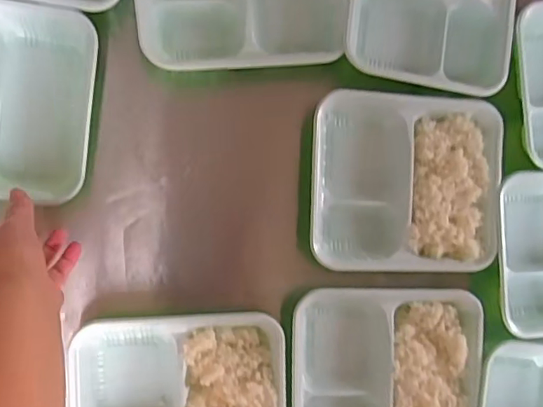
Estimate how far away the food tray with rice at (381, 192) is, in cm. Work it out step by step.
Edges: (311, 180), (501, 180)
Real size ≈ 21.4 cm
Apparent size = 501 - 311 = 190 px
Focal length ≈ 540 px
Distance from the camera = focal length * real size / apparent size = 540 * 21.4 / 190 = 60.8 cm
